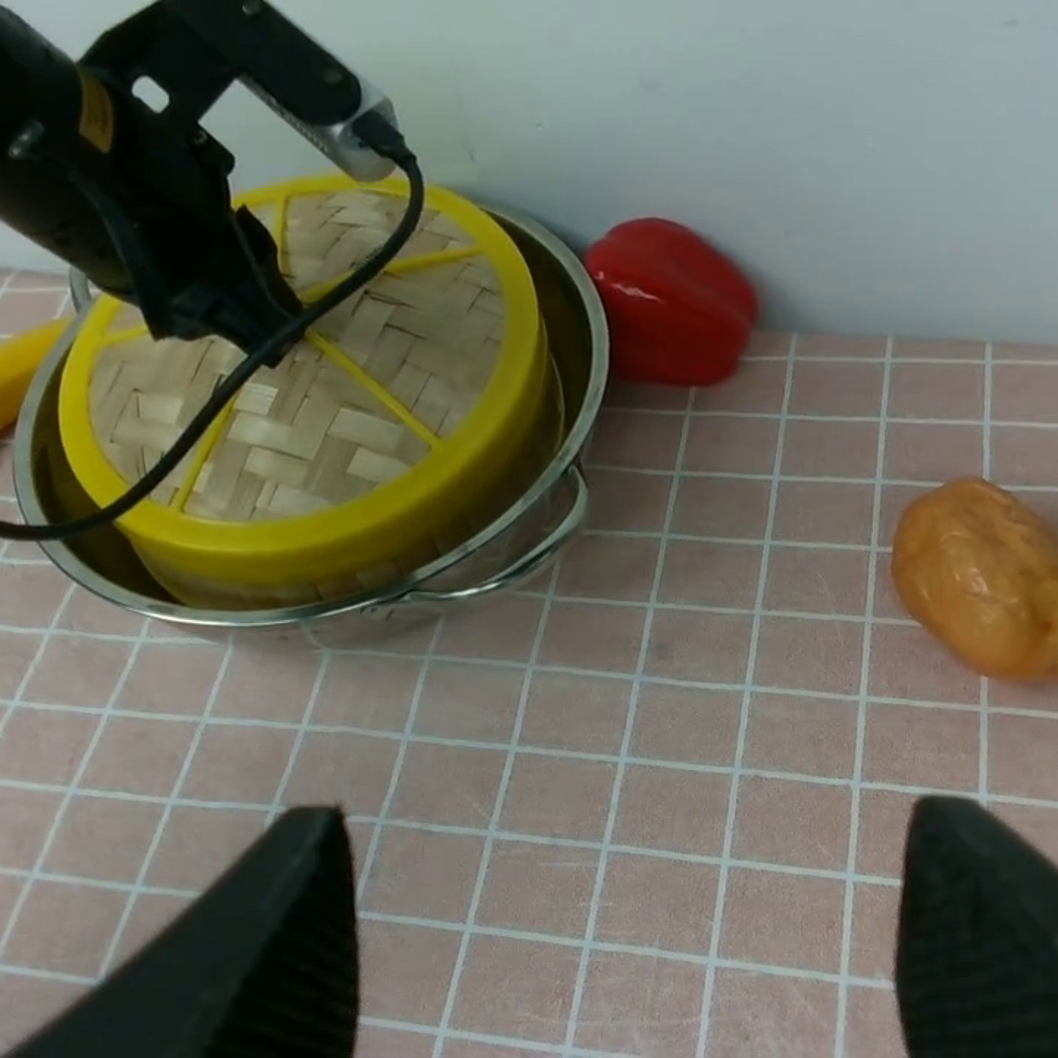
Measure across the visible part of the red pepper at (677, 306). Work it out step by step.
Physical size ~ 8.5 cm
Endpoints: (656, 219), (697, 386)
Apparent size = sqrt((697 - 656)**2 + (386 - 219)**2) = 172 px
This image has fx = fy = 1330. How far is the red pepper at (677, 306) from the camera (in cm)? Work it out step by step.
Distance = focal length * physical size / apparent size = 1330 * 8.5 / 172 = 65.7 cm
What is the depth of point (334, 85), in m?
0.464
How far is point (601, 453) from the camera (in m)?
0.668
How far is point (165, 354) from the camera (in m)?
0.611
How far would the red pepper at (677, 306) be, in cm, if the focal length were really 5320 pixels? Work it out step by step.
Distance = focal length * physical size / apparent size = 5320 * 8.5 / 172 = 262.9 cm
